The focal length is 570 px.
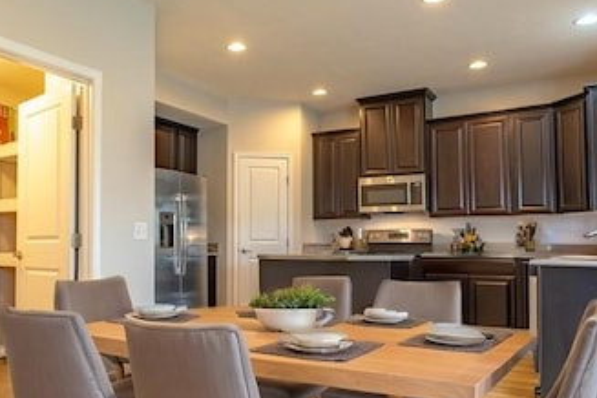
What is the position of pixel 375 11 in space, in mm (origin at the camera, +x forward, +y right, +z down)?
(4127, 508, -1298)

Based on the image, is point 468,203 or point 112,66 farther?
point 468,203

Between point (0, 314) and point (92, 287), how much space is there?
1015 mm

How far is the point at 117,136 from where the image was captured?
3.44 m

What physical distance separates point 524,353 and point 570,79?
4.91m

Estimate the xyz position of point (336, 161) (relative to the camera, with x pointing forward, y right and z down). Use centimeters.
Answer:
(668, 41, -42)

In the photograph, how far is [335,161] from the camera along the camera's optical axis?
669 cm

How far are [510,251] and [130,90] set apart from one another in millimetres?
4311

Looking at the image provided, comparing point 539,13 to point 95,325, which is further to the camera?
point 539,13

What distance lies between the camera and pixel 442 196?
618 cm

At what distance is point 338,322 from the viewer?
7.64 feet

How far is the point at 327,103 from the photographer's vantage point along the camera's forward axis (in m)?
6.68

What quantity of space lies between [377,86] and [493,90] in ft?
4.05

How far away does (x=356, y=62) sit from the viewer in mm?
5252

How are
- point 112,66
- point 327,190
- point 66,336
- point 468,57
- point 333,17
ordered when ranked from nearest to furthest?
point 66,336 < point 112,66 < point 333,17 < point 468,57 < point 327,190

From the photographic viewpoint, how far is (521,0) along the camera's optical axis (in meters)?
4.06

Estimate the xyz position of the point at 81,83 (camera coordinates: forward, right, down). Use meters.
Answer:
(3.28, -1.31, -0.70)

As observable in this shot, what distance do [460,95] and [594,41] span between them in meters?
1.63

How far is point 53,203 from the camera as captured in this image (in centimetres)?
343

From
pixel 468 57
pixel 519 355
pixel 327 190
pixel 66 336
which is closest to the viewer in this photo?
pixel 66 336

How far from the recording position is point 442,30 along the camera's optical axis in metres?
4.54

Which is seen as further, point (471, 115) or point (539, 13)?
point (471, 115)

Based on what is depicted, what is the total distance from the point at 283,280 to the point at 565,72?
11.0 feet
